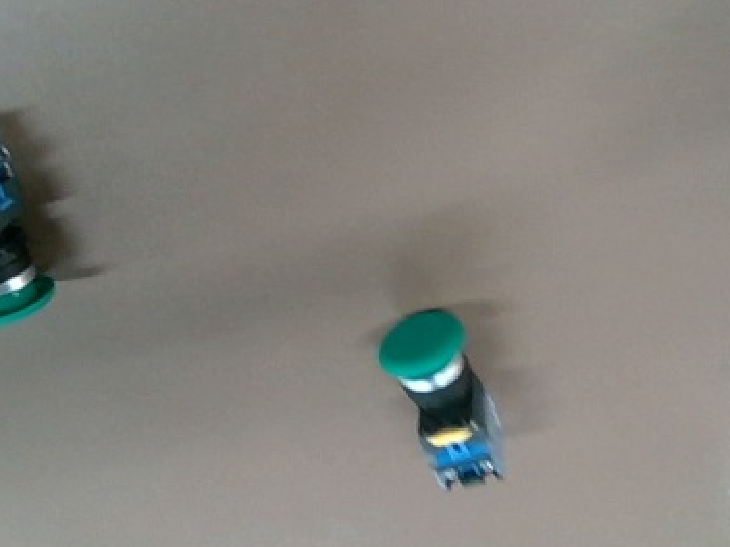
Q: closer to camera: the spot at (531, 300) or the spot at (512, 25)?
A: The spot at (512, 25).
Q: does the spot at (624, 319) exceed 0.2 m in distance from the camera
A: Yes.
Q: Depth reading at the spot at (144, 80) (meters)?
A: 0.307 m.
